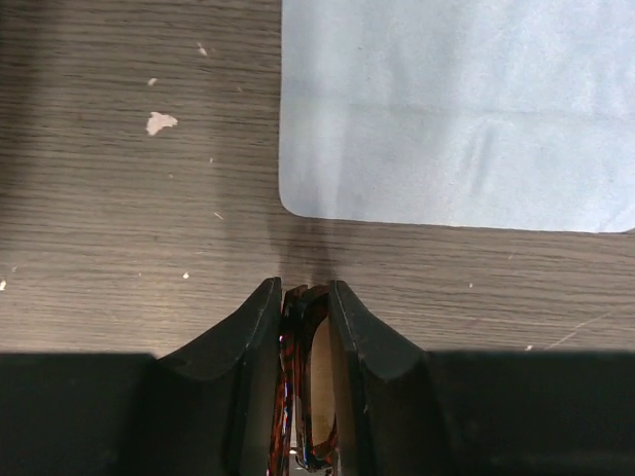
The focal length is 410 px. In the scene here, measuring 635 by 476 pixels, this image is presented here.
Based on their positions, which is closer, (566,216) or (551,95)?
(551,95)

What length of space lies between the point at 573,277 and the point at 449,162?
0.078m

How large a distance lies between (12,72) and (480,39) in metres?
0.138

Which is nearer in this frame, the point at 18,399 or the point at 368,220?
the point at 18,399

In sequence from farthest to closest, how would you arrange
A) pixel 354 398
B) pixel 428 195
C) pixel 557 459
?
pixel 428 195
pixel 354 398
pixel 557 459

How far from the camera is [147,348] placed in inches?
7.37

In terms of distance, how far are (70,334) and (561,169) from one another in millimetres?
213

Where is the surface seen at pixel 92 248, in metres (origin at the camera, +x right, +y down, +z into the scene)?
(-0.088, 0.004, 0.155)

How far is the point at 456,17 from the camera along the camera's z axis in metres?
0.112

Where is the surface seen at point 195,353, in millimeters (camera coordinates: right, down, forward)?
(-24, 23, 80)

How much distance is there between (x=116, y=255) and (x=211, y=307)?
0.044 m

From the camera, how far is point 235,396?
0.200ft

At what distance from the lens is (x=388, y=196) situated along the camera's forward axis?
0.470 ft

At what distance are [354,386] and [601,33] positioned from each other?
12.0cm

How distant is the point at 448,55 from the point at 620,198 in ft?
0.278

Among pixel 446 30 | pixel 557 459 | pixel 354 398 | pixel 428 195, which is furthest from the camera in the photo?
pixel 428 195

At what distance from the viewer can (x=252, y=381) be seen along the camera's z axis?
0.075 meters

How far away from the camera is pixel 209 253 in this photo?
0.157m

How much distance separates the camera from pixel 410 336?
184 mm

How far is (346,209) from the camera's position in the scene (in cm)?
14.6

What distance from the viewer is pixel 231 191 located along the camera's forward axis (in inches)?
5.57

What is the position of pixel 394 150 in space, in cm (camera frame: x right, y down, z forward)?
(2.5, -2.9, 13.3)

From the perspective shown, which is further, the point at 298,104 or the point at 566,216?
the point at 566,216
